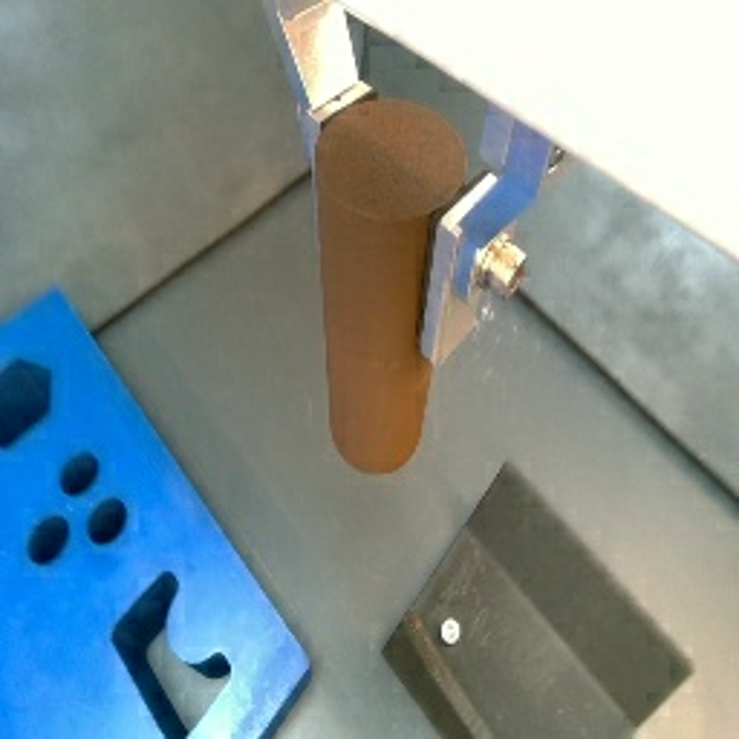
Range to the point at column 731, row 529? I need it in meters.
Approximately 0.302 meters.

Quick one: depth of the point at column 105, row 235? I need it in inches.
Approximately 12.3 inches.

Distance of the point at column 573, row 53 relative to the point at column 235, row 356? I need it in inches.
Approximately 11.3 inches.

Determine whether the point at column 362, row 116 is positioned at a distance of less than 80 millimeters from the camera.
No.

